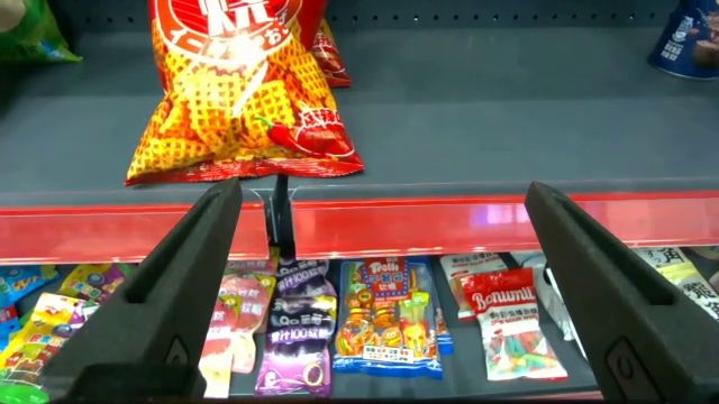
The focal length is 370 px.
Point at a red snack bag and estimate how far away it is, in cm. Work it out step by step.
Pixel: (520, 357)
Opposite edges: (498, 273), (527, 376)
Size in pixels = √((527 − 498)² + (376 − 273)²) = 107 px
True size ≈ 13.8 cm
Depth = focal length × true size / size in pixels = 370 × 13.8 / 107 = 47.7 cm
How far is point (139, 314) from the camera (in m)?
0.073
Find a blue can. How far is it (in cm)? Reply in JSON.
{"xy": [685, 55], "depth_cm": 31.6}
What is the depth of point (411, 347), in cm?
48.2
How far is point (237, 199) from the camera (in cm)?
12.2
